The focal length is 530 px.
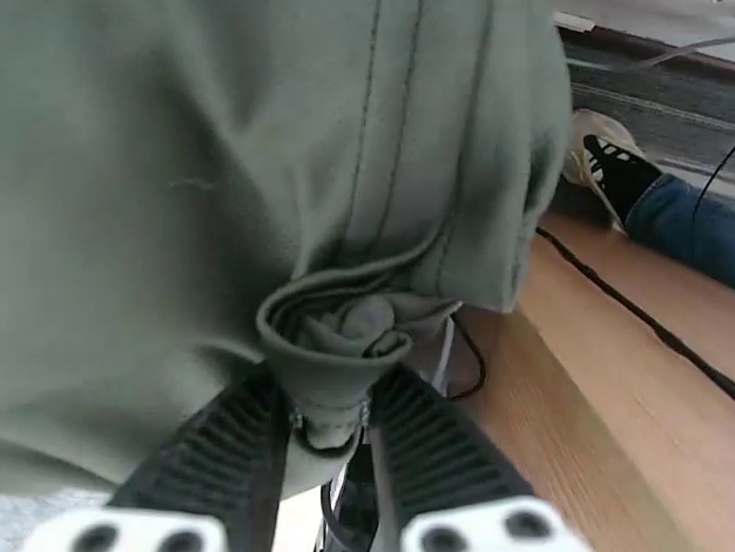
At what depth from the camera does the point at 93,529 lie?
73 mm

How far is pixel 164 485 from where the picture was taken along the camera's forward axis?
8.4 centimetres

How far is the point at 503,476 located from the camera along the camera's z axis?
0.286ft

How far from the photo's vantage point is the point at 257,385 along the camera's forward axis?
111mm

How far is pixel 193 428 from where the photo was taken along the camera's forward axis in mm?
96

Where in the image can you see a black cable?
(659, 330)

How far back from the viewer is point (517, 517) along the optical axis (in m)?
0.078

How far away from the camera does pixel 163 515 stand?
75 millimetres
